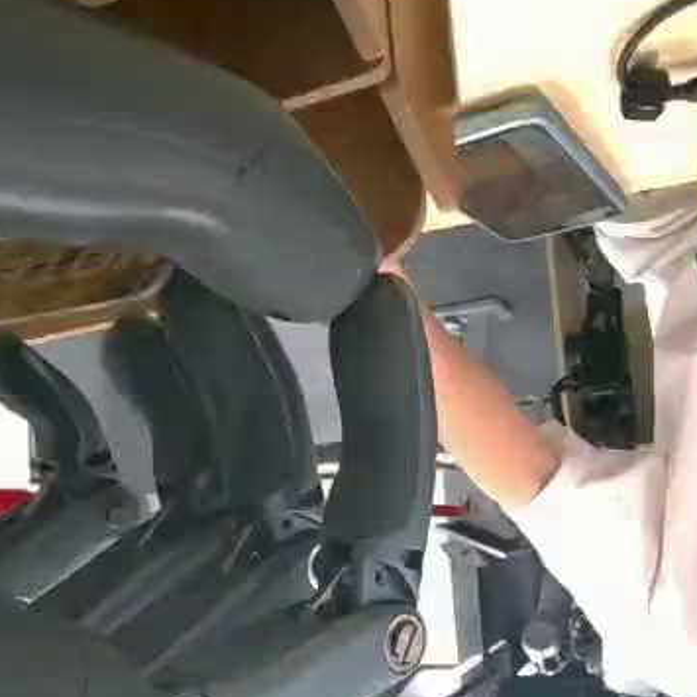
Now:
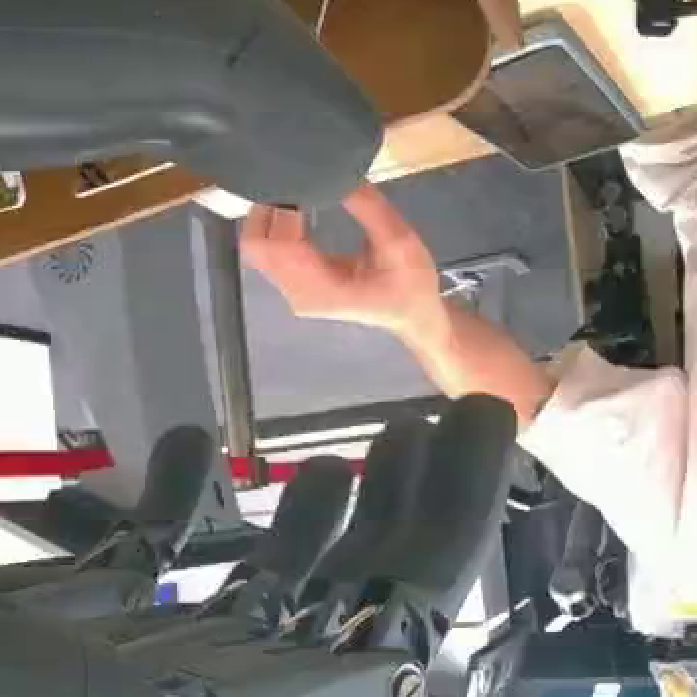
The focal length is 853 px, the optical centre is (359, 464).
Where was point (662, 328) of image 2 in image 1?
[641, 387]
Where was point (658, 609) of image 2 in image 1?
[629, 679]
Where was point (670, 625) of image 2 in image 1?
[642, 689]
